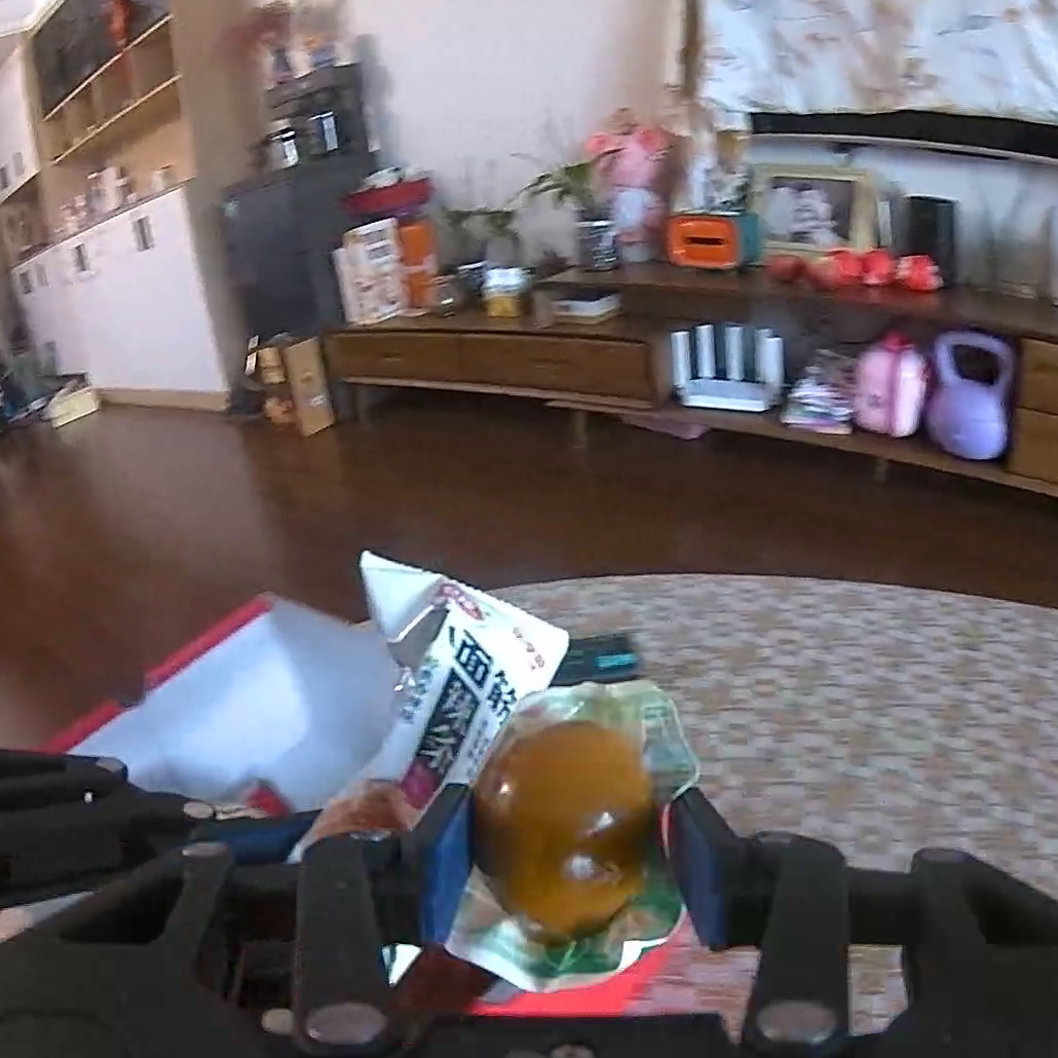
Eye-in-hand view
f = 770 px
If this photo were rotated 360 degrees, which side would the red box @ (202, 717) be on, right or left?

left

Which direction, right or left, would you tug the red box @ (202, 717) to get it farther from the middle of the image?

left

